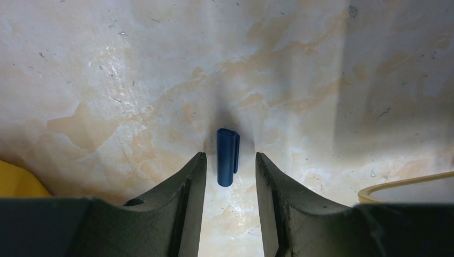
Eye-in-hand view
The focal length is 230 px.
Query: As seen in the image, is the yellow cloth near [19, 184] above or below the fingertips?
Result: below
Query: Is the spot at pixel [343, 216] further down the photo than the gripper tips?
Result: yes
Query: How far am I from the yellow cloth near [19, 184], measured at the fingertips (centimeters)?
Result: 13.3 cm
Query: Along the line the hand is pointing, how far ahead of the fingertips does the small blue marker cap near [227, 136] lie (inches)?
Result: 0.3 in
